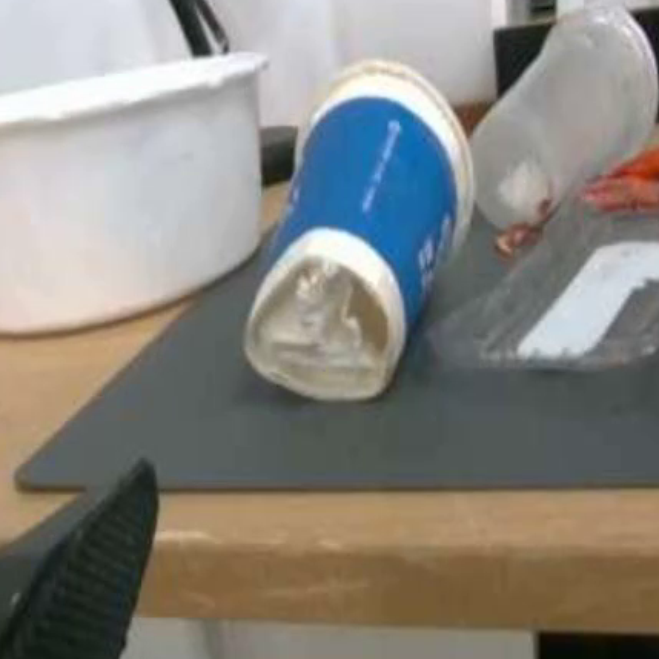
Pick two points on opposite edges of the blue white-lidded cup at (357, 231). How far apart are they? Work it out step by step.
True size ≈ 7.2 cm
Edges: (286, 209), (445, 259)
Size in pixels = √((445 − 286)² + (259 − 209)²) = 167 px
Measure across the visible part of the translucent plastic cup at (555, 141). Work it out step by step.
True size ≈ 15.5 cm
Edges: (493, 224), (641, 29)
Size in pixels = √((641 − 493)² + (224 − 29)²) = 245 px
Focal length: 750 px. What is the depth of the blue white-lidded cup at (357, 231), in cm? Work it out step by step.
Depth = focal length × true size ÷ size in pixels = 750 × 7.2 ÷ 167 = 32.3 cm
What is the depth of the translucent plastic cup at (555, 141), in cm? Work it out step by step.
Depth = focal length × true size ÷ size in pixels = 750 × 15.5 ÷ 245 = 47.4 cm
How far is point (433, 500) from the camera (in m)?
0.24
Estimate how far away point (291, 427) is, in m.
0.29
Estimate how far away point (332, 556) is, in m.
0.23
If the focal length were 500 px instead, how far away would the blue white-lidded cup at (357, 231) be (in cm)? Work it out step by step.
Depth = focal length × true size ÷ size in pixels = 500 × 7.2 ÷ 167 = 21.6 cm
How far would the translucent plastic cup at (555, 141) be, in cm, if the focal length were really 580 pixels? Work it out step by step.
Depth = focal length × true size ÷ size in pixels = 580 × 15.5 ÷ 245 = 36.7 cm
